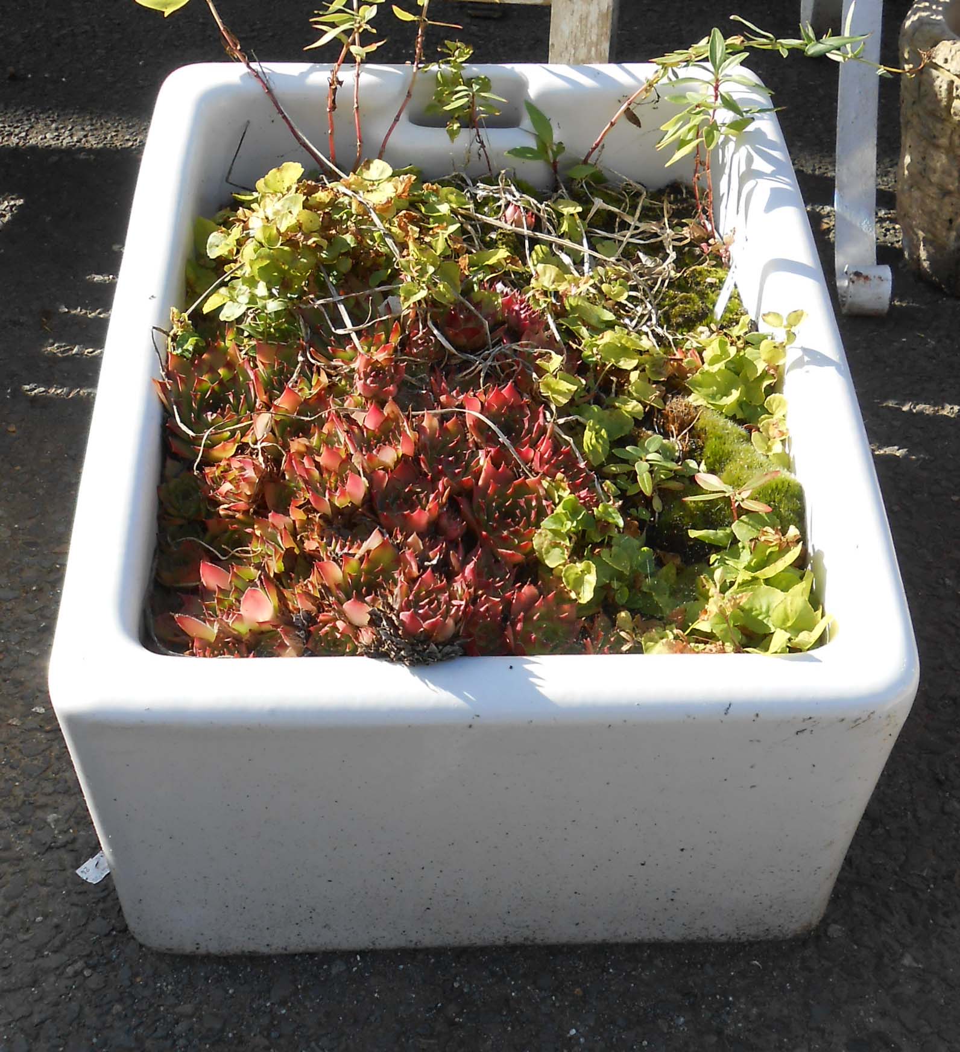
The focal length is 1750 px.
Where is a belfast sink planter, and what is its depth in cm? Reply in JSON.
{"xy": [472, 733], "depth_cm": 96.6}
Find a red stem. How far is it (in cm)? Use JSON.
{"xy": [356, 107], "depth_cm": 131.6}
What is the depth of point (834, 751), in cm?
98.3
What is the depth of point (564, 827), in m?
1.032
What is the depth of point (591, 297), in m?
1.265
